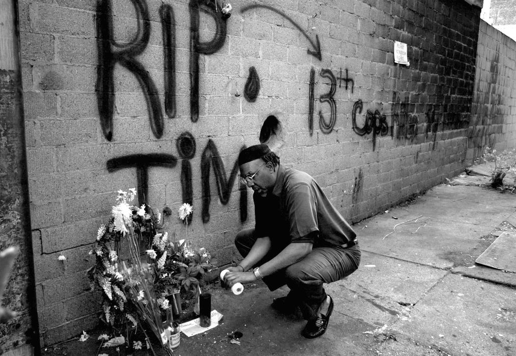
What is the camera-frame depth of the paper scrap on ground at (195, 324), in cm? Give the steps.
Edges: (181, 332), (222, 314)
Physical span across the line of sight ≈ 32.6 cm
Span in pixels = √((222 - 181)² + (332 - 314)²) = 45 px
Focal length ≈ 420 px
Depth = focal length × physical span / span in pixels = 420 × 32.6 / 45 = 304.3 cm
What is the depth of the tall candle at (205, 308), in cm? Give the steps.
Edges: (205, 292), (205, 327)
Physical span across the line of sight ≈ 24.8 cm
Span in pixels = 327 - 292 = 35 px
Depth = focal length × physical span / span in pixels = 420 × 24.8 / 35 = 297.6 cm
